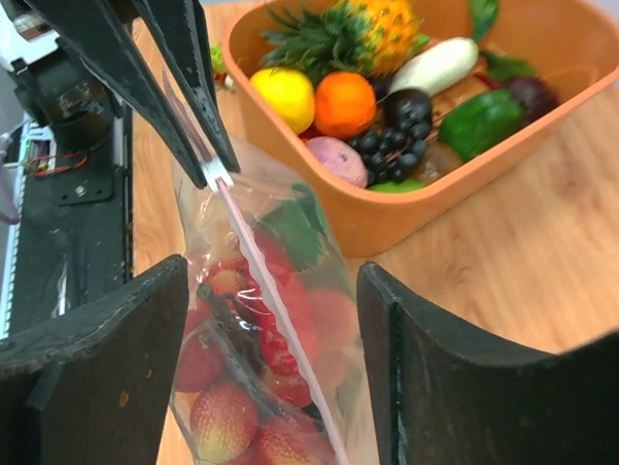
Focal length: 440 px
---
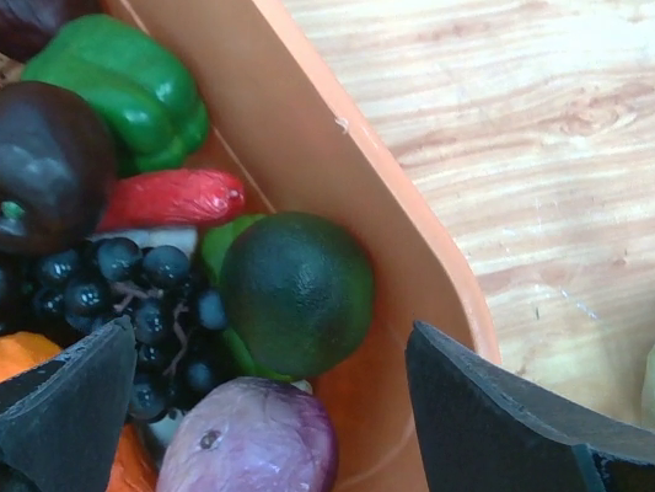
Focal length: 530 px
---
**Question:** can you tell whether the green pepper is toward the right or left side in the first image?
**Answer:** right

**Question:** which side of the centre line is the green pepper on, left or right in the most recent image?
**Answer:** left

